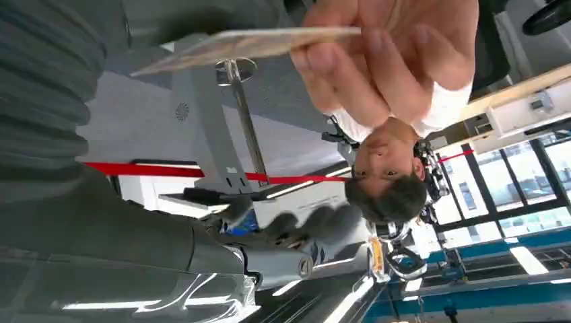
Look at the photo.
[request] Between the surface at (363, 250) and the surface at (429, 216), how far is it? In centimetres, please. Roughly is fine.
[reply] Around 305 cm, point to point.
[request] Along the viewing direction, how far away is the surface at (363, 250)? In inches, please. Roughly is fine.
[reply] Roughly 268 in.
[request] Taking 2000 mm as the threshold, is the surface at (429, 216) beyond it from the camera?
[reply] yep
